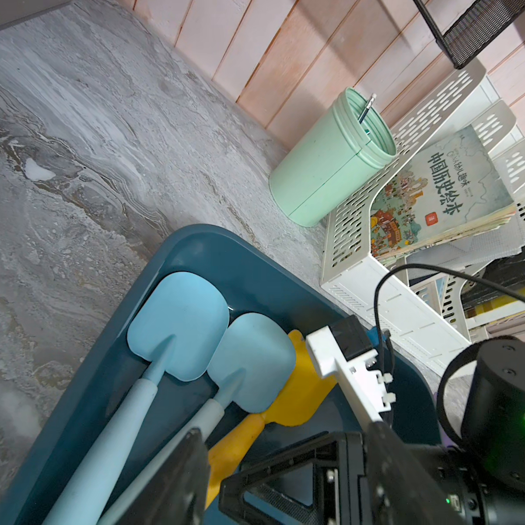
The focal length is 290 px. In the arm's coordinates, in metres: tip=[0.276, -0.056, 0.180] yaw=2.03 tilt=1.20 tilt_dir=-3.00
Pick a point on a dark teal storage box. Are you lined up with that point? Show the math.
Dark teal storage box: pixel (203, 248)
Where the gripper would land if it went straight down: (136, 467)
Offset right in the image ≈ -0.002 m
Offset up in the image ≈ 0.146 m
Image right, in the arm's axes = (cos(yaw), sin(yaw)) = (cos(2.03), sin(2.03)) = (-0.443, 0.896)
Image up, in the arm's axes = (-sin(yaw), cos(yaw)) = (-0.896, -0.443)
Move = offset right × image right + offset up × image up = -0.002 × (-0.443, 0.896) + 0.146 × (-0.896, -0.443) = (-0.130, -0.066) m
New position = tip + move = (0.276, -0.056) + (-0.130, -0.066) = (0.146, -0.122) m
Distance to move = √((-0.130)² + (-0.066)²) = 0.146 m
Lined up (within 0.02 m)? 0.146 ≥ 0.02, so no
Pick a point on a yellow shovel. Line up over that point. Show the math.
Yellow shovel: pixel (305, 390)
Where the gripper would land if it went straight down: (136, 467)
Offset right in the image ≈ 0.119 m
Offset up in the image ≈ 0.057 m
Image right, in the arm's axes = (cos(yaw), sin(yaw)) = (cos(2.03), sin(2.03)) = (-0.443, 0.896)
Image up, in the arm's axes = (-sin(yaw), cos(yaw)) = (-0.896, -0.443)
Move = offset right × image right + offset up × image up = 0.119 × (-0.443, 0.896) + 0.057 × (-0.896, -0.443) = (-0.104, 0.081) m
New position = tip + move = (0.276, -0.056) + (-0.104, 0.081) = (0.172, 0.025) m
Distance to move = √((-0.104)² + 0.081²) = 0.132 m
Lined up to begin with (within 0.02 m)? 0.132 ≥ 0.02, so no
